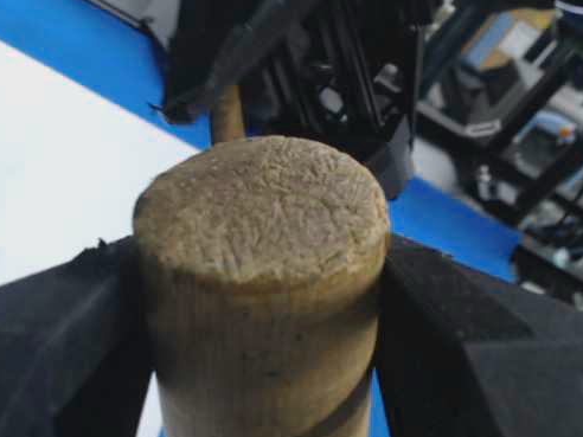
camera distance difference the spot at pixel (x=151, y=65) vs the spot at pixel (x=43, y=339)	0.586 m
est. distance the spot at pixel (x=135, y=71) to the spot at pixel (x=20, y=435)	0.600 m
farther item, the spot at pixel (x=20, y=435) vs the spot at pixel (x=120, y=278)	the spot at pixel (x=120, y=278)
Euclidean distance the spot at pixel (x=120, y=278) to the spot at pixel (x=122, y=411)	0.025 m
greater camera distance (the spot at pixel (x=122, y=411), the spot at pixel (x=135, y=71))	the spot at pixel (x=135, y=71)
the spot at pixel (x=151, y=65) ↔ the spot at pixel (x=43, y=339) distance	0.613 m
